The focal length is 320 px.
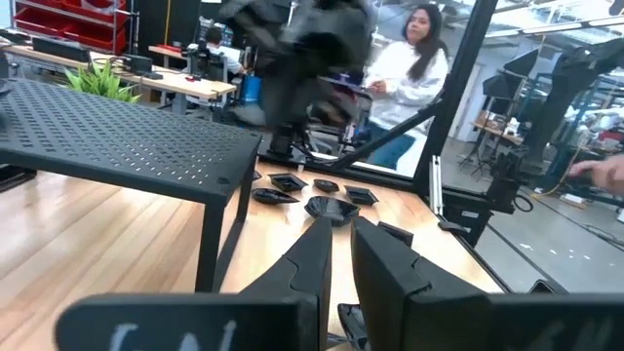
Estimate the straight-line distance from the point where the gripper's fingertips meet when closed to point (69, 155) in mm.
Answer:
241

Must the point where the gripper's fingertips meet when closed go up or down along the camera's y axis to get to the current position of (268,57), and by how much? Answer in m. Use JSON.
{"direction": "up", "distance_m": 0.145}

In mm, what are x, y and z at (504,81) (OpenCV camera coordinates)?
(2284, -1177, 3762)

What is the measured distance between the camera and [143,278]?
32.9cm

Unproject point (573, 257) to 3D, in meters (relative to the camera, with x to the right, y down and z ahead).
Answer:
(2.276, 0.688, 2.743)

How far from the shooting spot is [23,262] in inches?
12.21

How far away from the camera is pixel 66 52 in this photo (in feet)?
5.60

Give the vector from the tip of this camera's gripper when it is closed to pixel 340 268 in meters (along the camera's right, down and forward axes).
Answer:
(0.026, 0.102, 0.320)

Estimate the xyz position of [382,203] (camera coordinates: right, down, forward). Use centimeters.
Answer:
(15.1, 5.3, 69.7)

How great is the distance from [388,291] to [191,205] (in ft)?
1.55

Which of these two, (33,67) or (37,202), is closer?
(37,202)

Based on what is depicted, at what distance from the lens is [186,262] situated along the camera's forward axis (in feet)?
1.21

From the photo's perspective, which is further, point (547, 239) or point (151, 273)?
point (547, 239)

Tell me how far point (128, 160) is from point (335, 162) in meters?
0.56

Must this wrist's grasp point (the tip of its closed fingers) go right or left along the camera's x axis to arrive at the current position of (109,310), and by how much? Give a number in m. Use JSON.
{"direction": "left", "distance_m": 0.033}

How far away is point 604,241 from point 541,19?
2.63 meters

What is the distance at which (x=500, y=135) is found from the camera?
369.3cm

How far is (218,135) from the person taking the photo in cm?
38.5

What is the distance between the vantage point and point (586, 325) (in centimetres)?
3.5

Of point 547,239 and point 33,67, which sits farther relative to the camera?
point 547,239

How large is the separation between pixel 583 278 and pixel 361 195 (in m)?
2.74

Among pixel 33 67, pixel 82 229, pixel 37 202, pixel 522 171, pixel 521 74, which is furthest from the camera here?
pixel 521 74

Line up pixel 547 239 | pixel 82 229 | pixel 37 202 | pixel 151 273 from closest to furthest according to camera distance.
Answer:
pixel 151 273, pixel 82 229, pixel 37 202, pixel 547 239

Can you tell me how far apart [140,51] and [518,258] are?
4.25 m

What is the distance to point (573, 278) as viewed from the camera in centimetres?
238.0

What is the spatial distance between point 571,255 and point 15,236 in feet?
11.79

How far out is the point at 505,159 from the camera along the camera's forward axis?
0.78 meters
